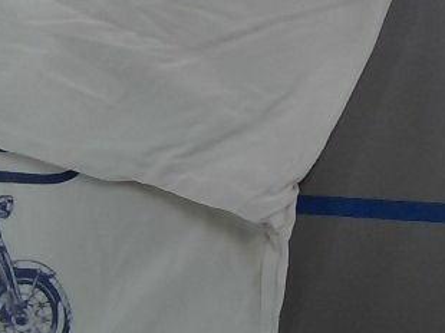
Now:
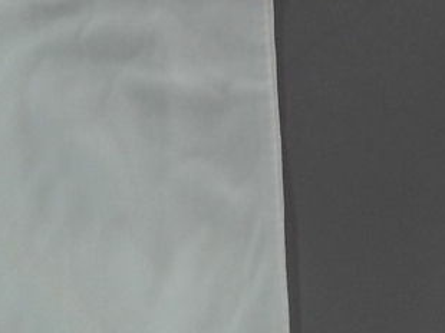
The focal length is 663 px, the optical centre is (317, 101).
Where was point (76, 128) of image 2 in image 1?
out of view
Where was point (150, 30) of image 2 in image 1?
out of view
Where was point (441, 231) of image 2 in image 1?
out of view
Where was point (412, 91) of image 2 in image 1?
out of view
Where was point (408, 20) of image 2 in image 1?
out of view
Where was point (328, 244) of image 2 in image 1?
out of view
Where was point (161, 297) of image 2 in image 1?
out of view
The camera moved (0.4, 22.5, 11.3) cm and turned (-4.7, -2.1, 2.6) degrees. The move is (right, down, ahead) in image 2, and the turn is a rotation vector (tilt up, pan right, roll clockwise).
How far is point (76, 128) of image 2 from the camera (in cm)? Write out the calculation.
Same point in image 1: out of view, so can't triangulate
Depth ≈ 23.5 cm
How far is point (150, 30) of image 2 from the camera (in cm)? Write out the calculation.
Same point in image 1: out of view, so can't triangulate
Depth ≈ 23.2 cm
